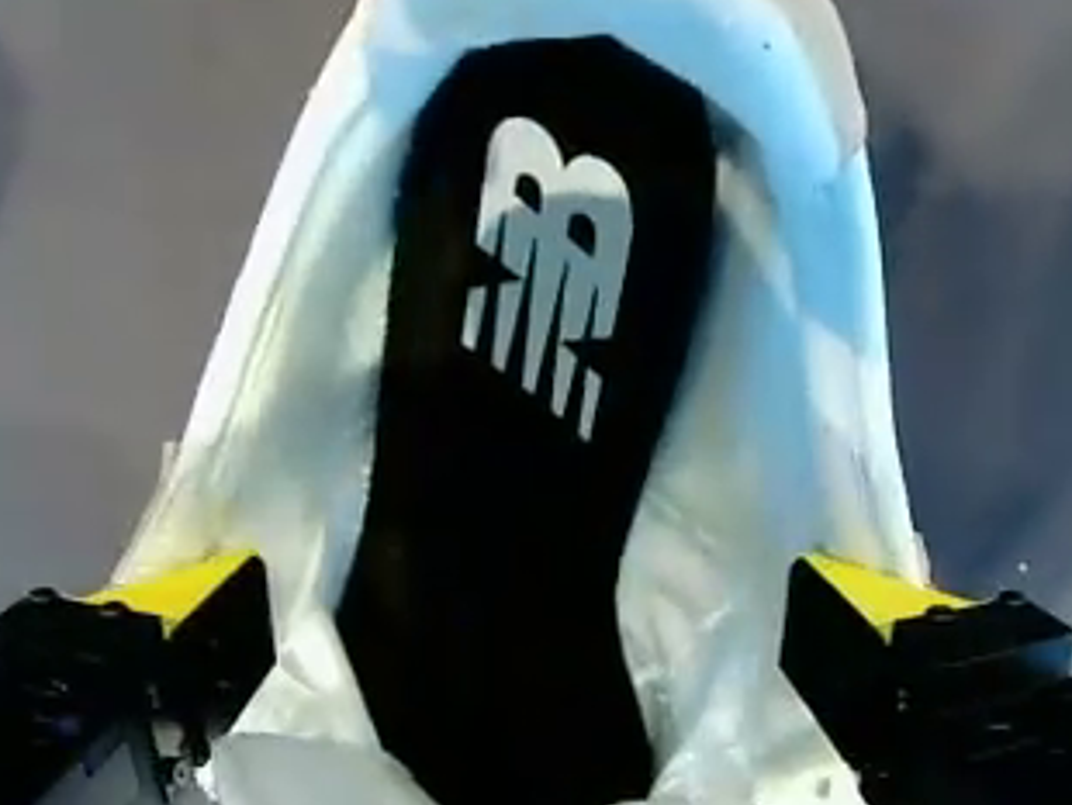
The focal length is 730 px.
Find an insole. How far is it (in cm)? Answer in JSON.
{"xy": [561, 174], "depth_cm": 12.9}
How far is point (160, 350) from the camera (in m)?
0.183
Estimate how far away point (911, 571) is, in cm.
9.3
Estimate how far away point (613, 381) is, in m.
0.136
